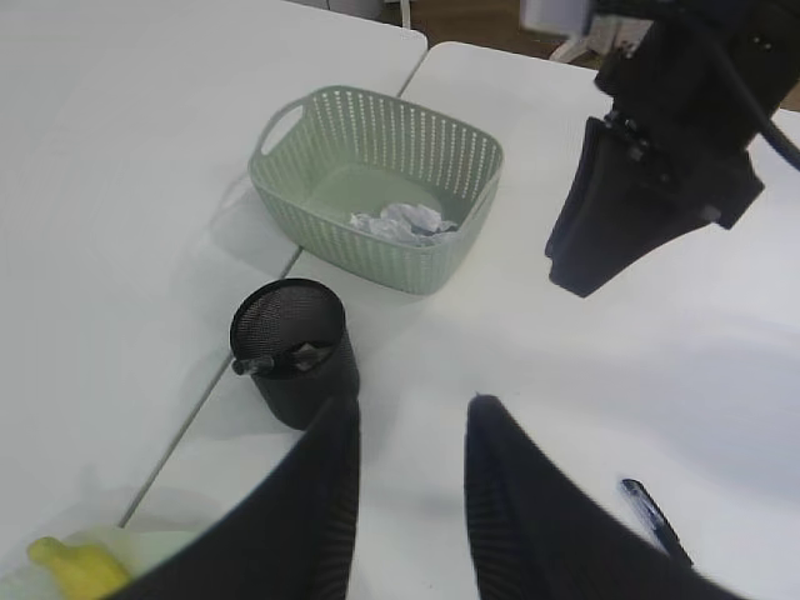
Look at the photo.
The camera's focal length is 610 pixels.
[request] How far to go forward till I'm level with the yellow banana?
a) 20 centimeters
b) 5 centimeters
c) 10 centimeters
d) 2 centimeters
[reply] a
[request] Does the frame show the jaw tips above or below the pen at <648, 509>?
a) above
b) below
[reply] a
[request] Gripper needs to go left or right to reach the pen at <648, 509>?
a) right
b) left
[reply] a
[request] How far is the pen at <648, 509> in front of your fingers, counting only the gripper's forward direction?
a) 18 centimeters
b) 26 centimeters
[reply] b
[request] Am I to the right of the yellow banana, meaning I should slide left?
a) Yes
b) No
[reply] a
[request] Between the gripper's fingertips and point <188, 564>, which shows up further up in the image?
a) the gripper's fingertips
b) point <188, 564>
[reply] a
